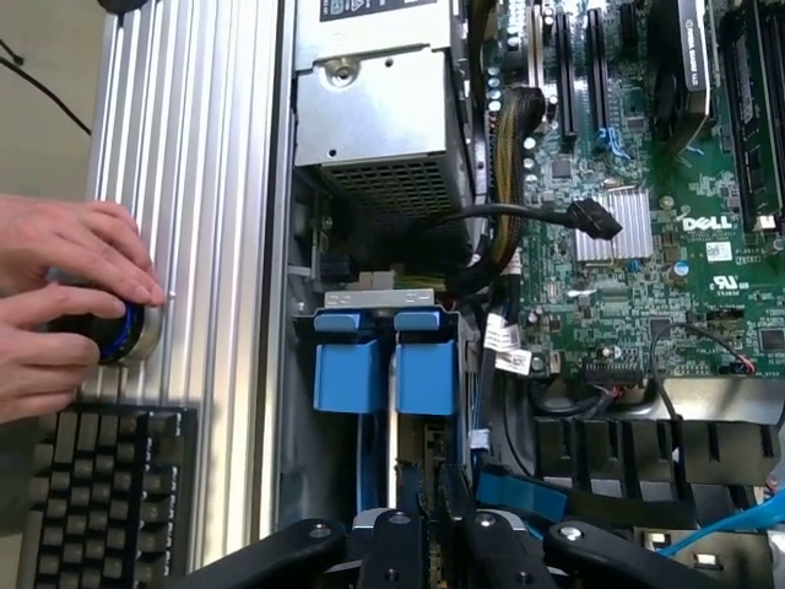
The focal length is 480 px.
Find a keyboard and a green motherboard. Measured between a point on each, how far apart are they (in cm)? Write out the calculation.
Keyboard: pixel (107, 524), depth ≈ 34.0 cm
Green motherboard: pixel (595, 303), depth ≈ 30.1 cm
Difference across the image ≈ 36.6 cm
Depth difference = 34.0 − 30.1 = 3.9 cm
Distance = √(difference across the image² + depth difference²) = √(36.6² + 3.9²) = 36.8 cm
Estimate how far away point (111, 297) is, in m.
0.35
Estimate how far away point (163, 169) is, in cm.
42.5
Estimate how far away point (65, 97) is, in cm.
157.6
